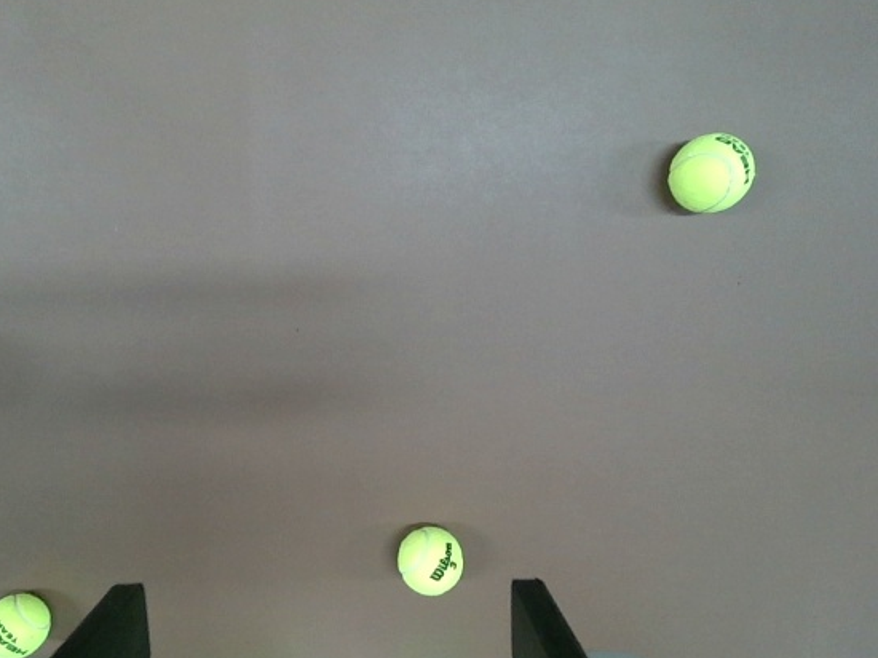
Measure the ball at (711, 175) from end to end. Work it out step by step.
True size ≈ 6.4 cm
Endpoints: (711, 134), (711, 211)
Size in the image = 211 − 134 = 77 px
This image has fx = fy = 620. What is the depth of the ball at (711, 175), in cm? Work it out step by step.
Distance = focal length × true size / size in the image = 620 × 6.4 / 77 = 51.5 cm
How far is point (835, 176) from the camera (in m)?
0.567
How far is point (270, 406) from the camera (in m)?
0.640
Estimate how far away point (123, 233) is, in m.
0.596
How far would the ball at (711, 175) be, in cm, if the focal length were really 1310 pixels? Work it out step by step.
Distance = focal length × true size / size in the image = 1310 × 6.4 / 77 = 108.9 cm
